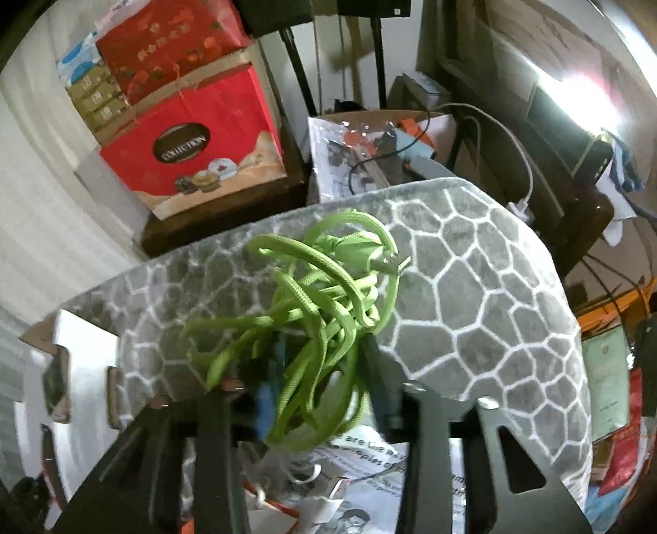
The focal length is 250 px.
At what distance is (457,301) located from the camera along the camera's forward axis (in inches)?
5.32

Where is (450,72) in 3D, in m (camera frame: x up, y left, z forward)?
(0.543, -0.346, 0.456)

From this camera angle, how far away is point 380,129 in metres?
0.472

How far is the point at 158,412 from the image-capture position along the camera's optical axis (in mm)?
58

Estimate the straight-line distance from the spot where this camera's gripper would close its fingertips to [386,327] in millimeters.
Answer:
36

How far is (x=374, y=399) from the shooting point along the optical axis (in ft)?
0.258

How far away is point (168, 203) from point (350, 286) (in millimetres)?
538

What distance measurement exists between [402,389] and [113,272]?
56.2 cm

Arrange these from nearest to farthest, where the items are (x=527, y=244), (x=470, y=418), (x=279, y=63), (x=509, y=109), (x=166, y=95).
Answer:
(x=470, y=418), (x=527, y=244), (x=509, y=109), (x=166, y=95), (x=279, y=63)

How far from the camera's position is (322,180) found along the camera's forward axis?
39.3 cm

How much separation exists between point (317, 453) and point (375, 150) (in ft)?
1.608

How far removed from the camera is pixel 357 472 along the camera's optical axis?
0.320 ft

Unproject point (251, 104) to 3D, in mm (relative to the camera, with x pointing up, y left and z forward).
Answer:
(278, 118, 338)

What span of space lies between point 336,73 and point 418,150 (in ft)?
1.713

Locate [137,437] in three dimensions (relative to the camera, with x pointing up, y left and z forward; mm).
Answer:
(-47, 53, 46)

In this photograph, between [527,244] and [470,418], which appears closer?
[470,418]

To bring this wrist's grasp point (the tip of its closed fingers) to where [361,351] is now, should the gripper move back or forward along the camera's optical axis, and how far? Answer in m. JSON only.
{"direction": "back", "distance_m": 0.031}

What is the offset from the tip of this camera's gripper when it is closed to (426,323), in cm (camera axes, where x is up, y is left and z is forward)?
(0.8, -5.8, 0.4)

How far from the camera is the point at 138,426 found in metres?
0.050

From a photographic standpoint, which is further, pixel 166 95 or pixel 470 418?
pixel 166 95

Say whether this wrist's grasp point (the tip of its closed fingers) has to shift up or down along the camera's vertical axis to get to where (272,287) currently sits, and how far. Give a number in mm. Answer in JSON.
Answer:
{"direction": "up", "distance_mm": 27}

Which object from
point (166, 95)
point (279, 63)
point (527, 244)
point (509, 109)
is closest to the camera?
point (527, 244)

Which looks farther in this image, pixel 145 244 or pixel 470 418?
pixel 145 244

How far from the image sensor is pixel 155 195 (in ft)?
1.438

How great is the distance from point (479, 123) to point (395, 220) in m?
0.472

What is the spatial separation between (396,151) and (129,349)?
1.641ft

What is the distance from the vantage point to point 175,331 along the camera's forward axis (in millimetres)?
154
